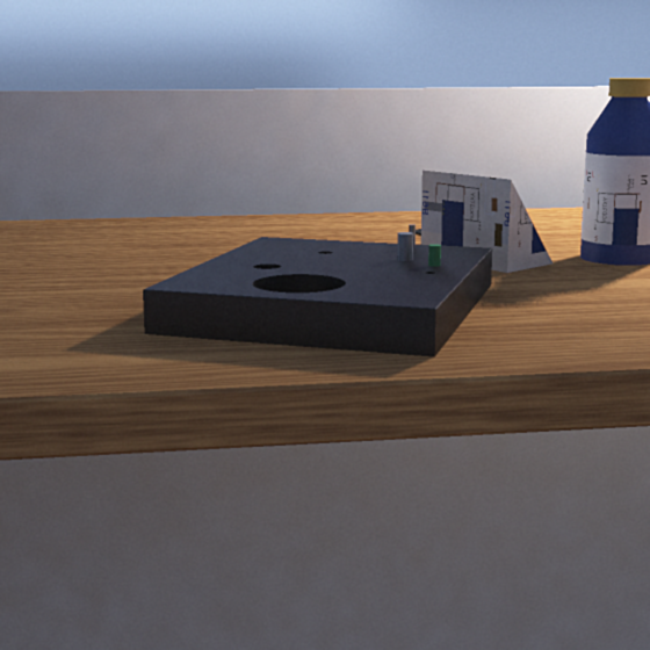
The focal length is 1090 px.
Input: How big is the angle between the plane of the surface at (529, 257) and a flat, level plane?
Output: 90 deg
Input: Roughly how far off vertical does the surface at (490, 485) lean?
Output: 0 deg
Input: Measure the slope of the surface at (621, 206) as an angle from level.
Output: 90 deg
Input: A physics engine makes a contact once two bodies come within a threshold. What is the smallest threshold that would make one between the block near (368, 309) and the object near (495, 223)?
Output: 1.9 inches
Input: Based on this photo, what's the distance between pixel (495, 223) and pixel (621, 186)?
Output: 3.9 inches
